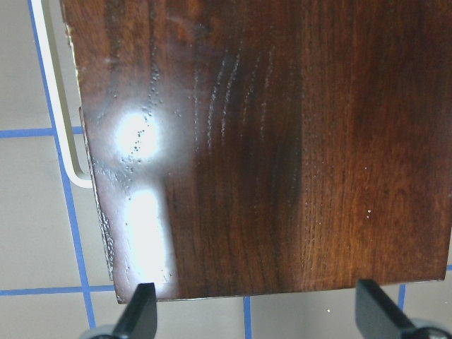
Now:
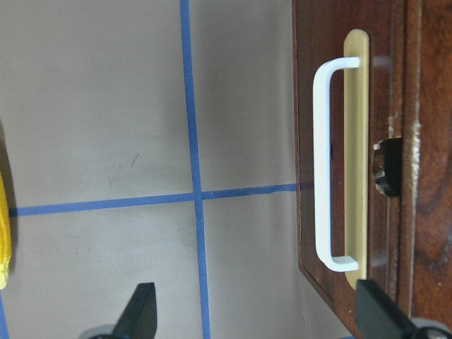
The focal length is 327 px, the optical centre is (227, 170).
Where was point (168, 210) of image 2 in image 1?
[31, 144]
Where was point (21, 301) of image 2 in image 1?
out of view
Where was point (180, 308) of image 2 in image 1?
[53, 236]
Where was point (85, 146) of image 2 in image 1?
out of view
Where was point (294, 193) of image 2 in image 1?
hidden
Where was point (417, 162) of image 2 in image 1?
[74, 68]
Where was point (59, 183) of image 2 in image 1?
out of view
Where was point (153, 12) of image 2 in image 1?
out of view
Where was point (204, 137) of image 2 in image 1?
hidden
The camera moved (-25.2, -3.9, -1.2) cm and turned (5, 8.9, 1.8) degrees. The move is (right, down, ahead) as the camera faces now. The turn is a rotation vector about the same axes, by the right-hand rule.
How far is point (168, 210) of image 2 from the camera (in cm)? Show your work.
In image 1: (31, 144)
Lens distortion: small
Without the rotation = (31, 144) rotated by (-5, -8.9, -1.8) degrees = (-46, 179)
Shift in x = -46 - 168 = -214 px
Pixels from centre = -46 - 227 = -273 px
Depth = (focal length · move right - pixels from centre · move ahead) / shift = (327 · (-25.2) - (-273) · (-1.2)) / (-214) = (-8240.4 - 327.6) / (-214) = -8568 / (-214) = 40.0 cm
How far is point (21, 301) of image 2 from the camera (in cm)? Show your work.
In image 1: out of view, so can't triangulate
Depth ≈ 38.8 cm
